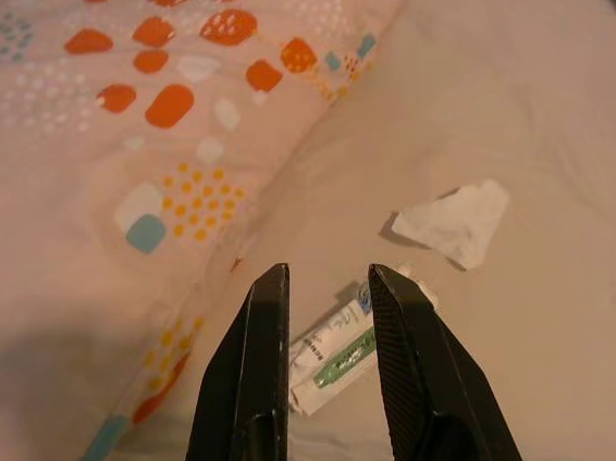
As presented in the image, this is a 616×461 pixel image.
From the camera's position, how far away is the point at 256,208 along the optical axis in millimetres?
314

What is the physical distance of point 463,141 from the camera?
18.23 inches

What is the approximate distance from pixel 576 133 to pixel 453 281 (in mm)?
286

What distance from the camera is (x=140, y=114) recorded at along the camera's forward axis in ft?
0.898

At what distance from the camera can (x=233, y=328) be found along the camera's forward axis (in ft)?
0.276

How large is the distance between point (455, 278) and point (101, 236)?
285mm

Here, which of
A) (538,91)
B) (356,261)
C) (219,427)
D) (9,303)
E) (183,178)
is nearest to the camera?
(219,427)

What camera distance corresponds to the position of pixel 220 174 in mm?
293

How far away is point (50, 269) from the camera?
0.230 meters

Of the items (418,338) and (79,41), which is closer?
(418,338)

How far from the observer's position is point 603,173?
490 mm

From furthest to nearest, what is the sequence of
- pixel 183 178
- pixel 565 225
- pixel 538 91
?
pixel 538 91 → pixel 565 225 → pixel 183 178

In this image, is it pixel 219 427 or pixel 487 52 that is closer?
pixel 219 427

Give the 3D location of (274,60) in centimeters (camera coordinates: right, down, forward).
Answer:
(-2.6, -12.9, 32.5)

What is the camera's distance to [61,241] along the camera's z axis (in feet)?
0.774

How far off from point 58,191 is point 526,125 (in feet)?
1.586

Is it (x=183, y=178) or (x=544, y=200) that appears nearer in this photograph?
(x=183, y=178)

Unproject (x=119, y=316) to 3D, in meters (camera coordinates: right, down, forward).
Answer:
(-0.108, 0.050, 0.242)

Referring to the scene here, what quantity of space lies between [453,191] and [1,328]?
1.233 ft

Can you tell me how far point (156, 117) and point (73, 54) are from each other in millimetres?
76

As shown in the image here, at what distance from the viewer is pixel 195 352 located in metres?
0.309

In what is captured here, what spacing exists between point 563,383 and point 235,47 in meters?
0.366

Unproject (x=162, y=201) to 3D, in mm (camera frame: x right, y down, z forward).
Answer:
(-92, -18, 269)
